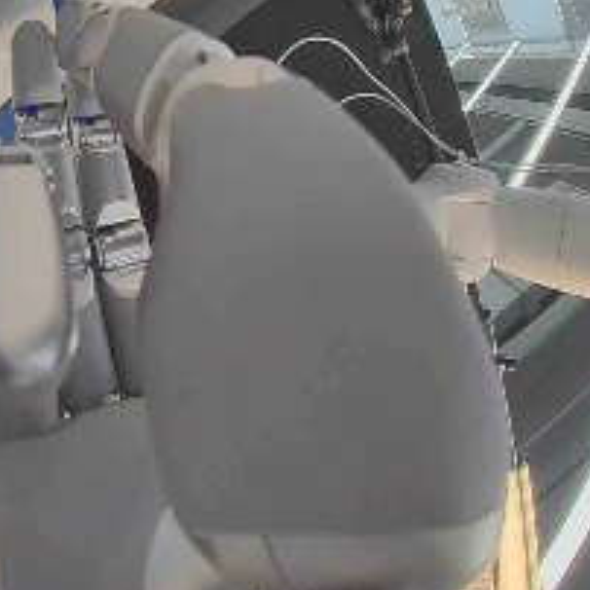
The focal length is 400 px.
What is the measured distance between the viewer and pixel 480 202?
48.3 centimetres

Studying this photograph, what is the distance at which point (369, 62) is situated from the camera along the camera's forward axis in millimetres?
655

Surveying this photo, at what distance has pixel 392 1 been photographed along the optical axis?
61.2cm

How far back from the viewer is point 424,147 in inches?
26.64

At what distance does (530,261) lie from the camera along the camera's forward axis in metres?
0.466

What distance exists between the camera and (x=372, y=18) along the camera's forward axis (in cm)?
62.8

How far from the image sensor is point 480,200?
482 mm
